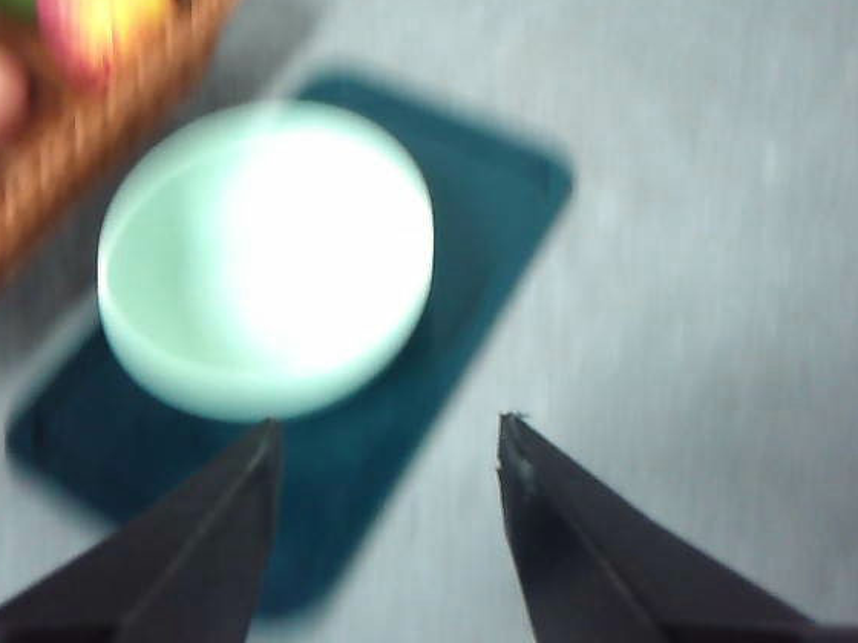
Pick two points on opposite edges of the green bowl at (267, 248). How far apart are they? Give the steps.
Physical size ≈ 12.9 cm
Edges: (98, 261), (431, 261)
Size in the image = 431 - 98 = 333 px
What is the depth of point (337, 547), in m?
0.28
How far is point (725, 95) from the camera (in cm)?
37.5
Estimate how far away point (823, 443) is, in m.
0.29
